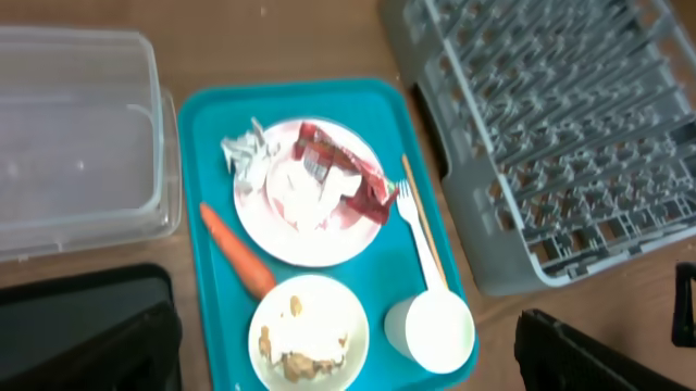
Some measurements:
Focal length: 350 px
Which way the teal tray at (359, 102) moves to reach the carrot, left or right in the image: left.
The correct sideways move for the gripper to avoid the red wrapper is to the right.
For the red wrapper versus the plate at (334, 244) in the camera frame, the vertical direction is up.
On the horizontal axis of the image, the small bowl at (334, 299) is positioned relative to the gripper on the left.
Looking at the image, the small bowl at (334, 299) is positioned relative to the red wrapper in this vertical direction: down.
Seen from the camera, the offset of the plate at (334, 244) from the carrot at (252, 270) is 8.4 cm to the right, 2.2 cm up and 3.9 cm forward.
